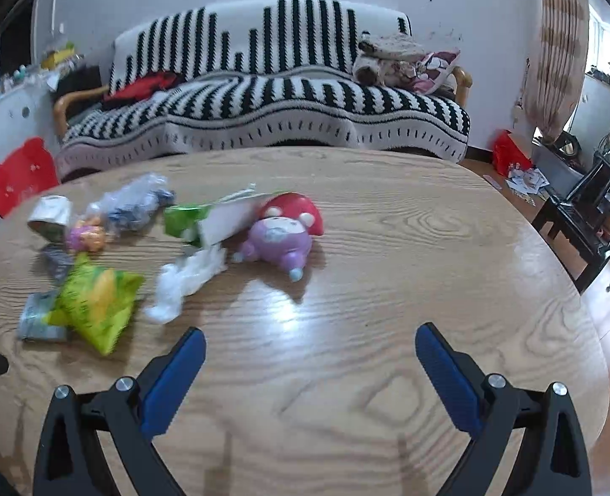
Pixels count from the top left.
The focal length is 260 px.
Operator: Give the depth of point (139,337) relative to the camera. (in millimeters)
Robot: Seen from the camera, point (139,337) lies at a depth of 167 mm.
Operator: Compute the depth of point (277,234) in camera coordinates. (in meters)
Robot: Point (277,234) lies at roughly 0.201 m from the camera.
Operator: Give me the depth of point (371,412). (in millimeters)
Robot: Looking through the camera, point (371,412) is about 137 mm away.
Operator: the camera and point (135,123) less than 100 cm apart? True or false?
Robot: true
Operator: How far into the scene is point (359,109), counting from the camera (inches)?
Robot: From the viewpoint of this photo, point (359,109) is 27.7 in away.
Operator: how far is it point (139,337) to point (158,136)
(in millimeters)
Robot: The distance from point (139,337) to point (158,136) is 752 mm.
